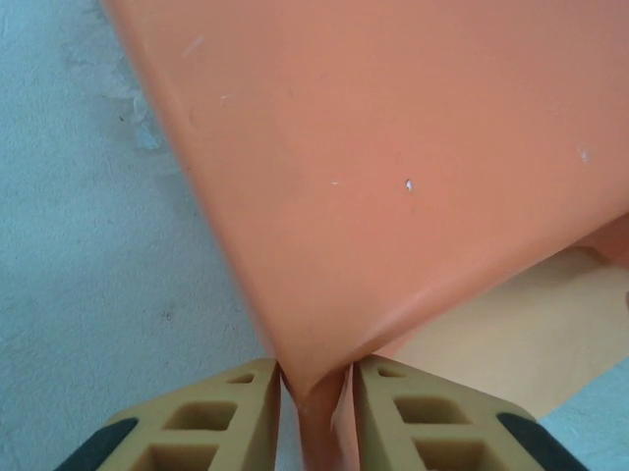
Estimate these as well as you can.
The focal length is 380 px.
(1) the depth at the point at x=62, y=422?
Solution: 12.6 cm
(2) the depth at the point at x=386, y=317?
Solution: 8.9 cm
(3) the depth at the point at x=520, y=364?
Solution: 15.0 cm
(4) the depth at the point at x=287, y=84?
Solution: 10.2 cm
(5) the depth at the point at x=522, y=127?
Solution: 10.6 cm
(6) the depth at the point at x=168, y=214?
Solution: 14.8 cm
